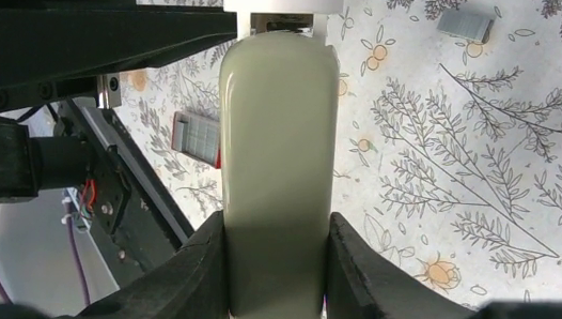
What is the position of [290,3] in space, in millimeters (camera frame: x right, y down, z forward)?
(2, -35, 104)

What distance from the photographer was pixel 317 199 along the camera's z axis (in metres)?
0.116

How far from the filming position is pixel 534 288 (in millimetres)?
233

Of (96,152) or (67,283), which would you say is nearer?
(96,152)

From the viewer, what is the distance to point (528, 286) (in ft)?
0.770

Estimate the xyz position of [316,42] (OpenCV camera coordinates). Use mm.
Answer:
(8, -26, 105)

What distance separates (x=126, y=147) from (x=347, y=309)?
48.2cm

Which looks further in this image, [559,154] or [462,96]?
[462,96]

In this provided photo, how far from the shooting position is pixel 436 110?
0.263 m

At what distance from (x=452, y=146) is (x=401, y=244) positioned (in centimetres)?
6.9

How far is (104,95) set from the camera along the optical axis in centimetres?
19.5

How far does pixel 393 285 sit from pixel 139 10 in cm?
11.1

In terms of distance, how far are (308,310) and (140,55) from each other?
93 millimetres

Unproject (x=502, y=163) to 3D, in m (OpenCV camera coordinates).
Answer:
(0.116, 0.002, 0.240)

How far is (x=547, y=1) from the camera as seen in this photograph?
0.221 meters

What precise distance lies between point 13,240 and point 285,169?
0.851m

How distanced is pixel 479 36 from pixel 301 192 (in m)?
0.175

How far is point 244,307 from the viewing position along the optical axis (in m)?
0.127

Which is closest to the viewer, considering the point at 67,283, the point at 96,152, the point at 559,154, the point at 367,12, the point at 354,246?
the point at 354,246

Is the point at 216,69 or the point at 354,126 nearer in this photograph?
the point at 354,126

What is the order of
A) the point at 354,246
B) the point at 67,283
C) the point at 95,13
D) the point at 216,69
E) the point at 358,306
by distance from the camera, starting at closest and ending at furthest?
the point at 358,306 → the point at 354,246 → the point at 95,13 → the point at 216,69 → the point at 67,283

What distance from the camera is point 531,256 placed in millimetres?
233

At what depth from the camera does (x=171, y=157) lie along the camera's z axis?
0.451 m
